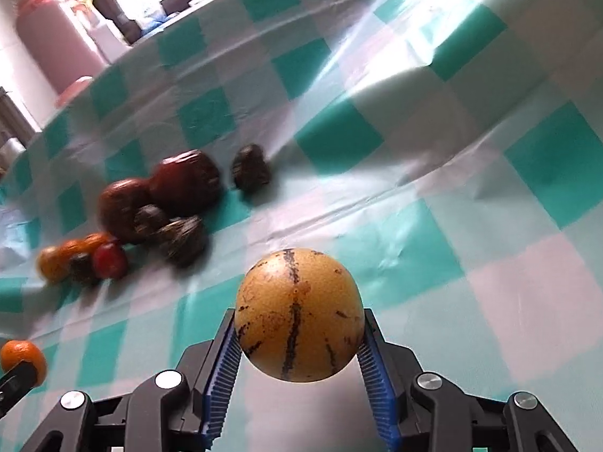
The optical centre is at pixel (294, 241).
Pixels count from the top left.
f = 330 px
### Find the tan melon in the camera frame (x right, y up, z backward) and report its coordinates in inches.
[0.0, -0.8, -3.7]

